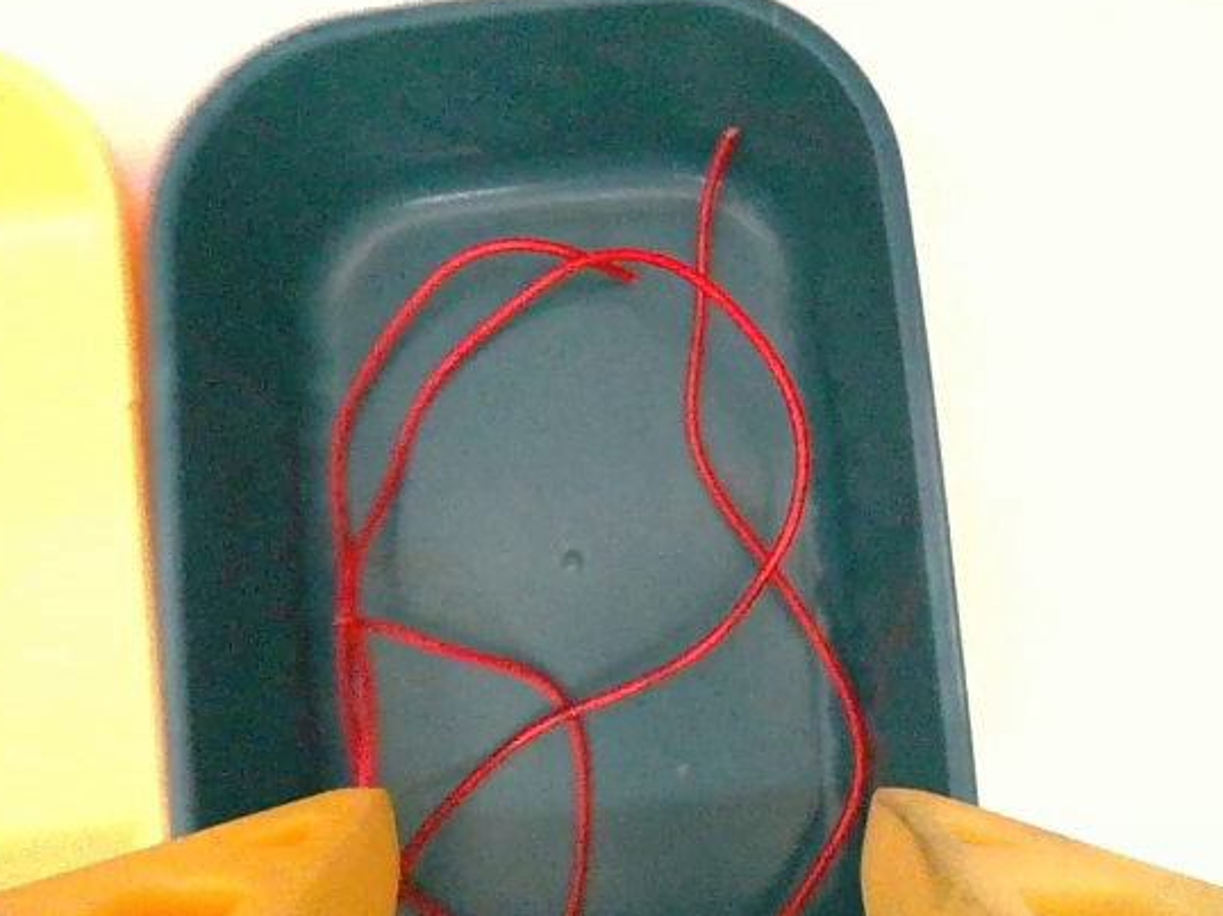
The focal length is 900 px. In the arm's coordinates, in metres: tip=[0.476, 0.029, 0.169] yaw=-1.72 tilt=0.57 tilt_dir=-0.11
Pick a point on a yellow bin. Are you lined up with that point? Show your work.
Yellow bin: pixel (28, 778)
Spot straight below the gripper: (643, 696)
Error right in the picture ~ -0.172 m
Error up in the picture ~ -0.025 m
Picture right, in the arm's axes = (cos(yaw), sin(yaw)) = (cos(-1.72), sin(-1.72)) = (-0.149, -0.989)
Picture up, in the arm's axes = (-sin(yaw), cos(yaw)) = (0.989, -0.149)
Move = error right * picture right + error up * picture up = -0.172 * (-0.149, -0.989) + (-0.025) * (0.989, -0.149) = (0.001, 0.174) m
Target = tip + move = (0.476, 0.029) + (0.001, 0.174) = (0.477, 0.203) m
Length of the move = sqrt(0.001**2 + 0.174**2) = 0.174 m
Lined up (within 0.02 m)? 0.174 >= 0.02, so no
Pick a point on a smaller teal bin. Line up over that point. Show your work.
Smaller teal bin: pixel (383, 142)
Spot straight below the gripper: (643, 696)
Error right in the picture ~ -0.066 m
Error up in the picture ~ 0.142 m
Picture right, in the arm's axes = (cos(yaw), sin(yaw)) = (cos(-1.72), sin(-1.72)) = (-0.149, -0.989)
Picture up, in the arm's axes = (-sin(yaw), cos(yaw)) = (0.989, -0.149)
Move = error right * picture right + error up * picture up = -0.066 * (-0.149, -0.989) + 0.142 * (0.989, -0.149) = (0.150, 0.044) m
Target = tip + move = (0.476, 0.029) + (0.150, 0.044) = (0.626, 0.073) m
Length of the move = sqrt(0.150**2 + 0.044**2) = 0.156 m
Lined up already (within 0.02 m)? 0.156 >= 0.02, so no
